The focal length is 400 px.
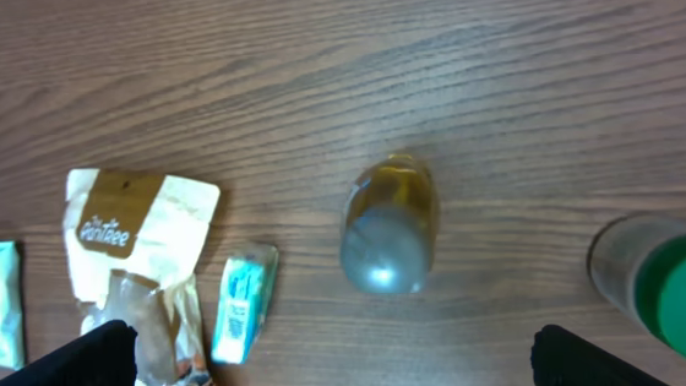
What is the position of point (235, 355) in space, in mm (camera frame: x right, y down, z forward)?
(-75, 113, 274)

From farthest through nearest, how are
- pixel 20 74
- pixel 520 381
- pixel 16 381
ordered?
pixel 20 74 → pixel 520 381 → pixel 16 381

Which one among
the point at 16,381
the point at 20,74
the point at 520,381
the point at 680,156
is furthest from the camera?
the point at 20,74

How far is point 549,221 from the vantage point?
0.907ft

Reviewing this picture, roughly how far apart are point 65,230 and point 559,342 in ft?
1.156

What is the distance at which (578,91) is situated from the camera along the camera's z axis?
0.870 ft

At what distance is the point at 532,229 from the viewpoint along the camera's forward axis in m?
0.279

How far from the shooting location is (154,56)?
317 mm

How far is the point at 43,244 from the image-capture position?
354 millimetres

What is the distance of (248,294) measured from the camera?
26.8 cm

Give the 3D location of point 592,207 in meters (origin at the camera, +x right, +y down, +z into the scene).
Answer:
(0.172, 0.010, 0.271)

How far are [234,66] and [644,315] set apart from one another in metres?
0.308

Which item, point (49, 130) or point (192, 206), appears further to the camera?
point (49, 130)

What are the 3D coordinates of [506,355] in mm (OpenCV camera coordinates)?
(121, 121, 291)

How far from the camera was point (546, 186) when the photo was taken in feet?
0.901

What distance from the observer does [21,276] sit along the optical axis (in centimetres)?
36.3

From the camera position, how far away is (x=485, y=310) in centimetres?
29.1

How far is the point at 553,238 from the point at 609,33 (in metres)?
0.140

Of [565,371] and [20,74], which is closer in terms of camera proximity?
[565,371]

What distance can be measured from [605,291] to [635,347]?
0.199 ft

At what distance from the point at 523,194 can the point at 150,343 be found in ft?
0.976

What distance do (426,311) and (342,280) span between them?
0.224ft
